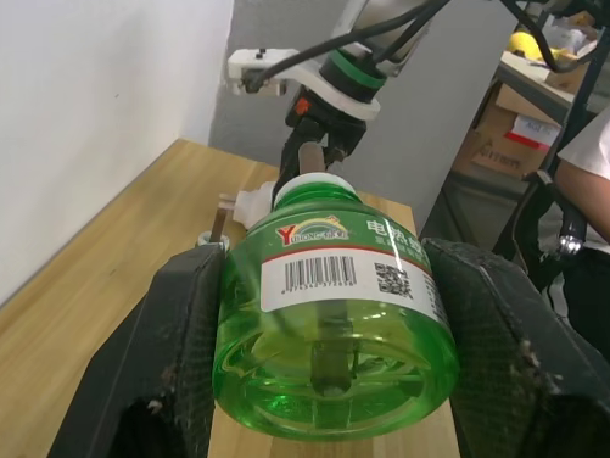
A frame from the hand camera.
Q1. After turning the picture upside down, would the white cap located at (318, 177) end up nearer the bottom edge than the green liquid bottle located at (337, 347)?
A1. yes

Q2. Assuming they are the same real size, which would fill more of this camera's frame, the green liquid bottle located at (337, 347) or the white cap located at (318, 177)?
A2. the green liquid bottle

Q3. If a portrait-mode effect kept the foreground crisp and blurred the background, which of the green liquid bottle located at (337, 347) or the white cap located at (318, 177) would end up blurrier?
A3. the white cap

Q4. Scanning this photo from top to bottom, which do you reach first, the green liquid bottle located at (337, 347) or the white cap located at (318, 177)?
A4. the white cap

